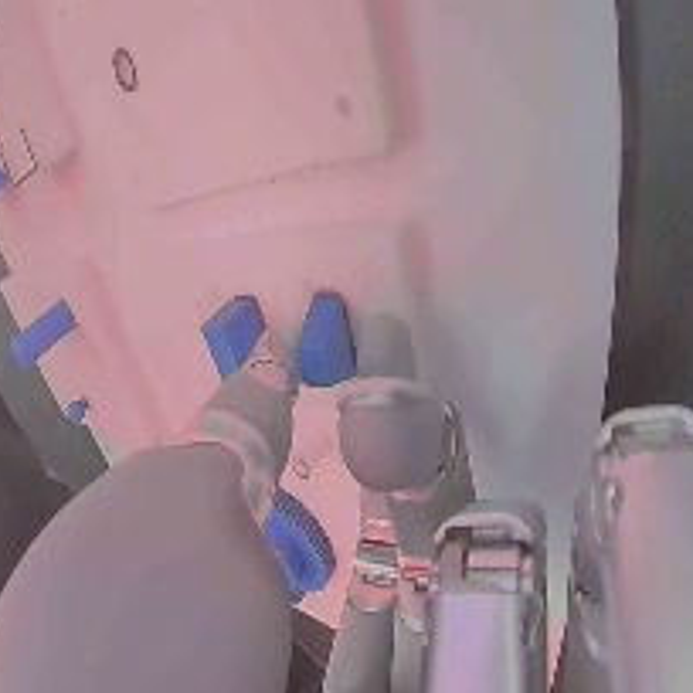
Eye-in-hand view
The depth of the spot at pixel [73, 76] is 16.5 cm.
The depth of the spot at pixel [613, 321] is 10.8 cm.
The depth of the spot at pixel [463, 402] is 13.6 cm.
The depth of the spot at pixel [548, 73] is 9.0 cm.
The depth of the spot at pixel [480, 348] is 12.8 cm.
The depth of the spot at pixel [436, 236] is 12.0 cm.
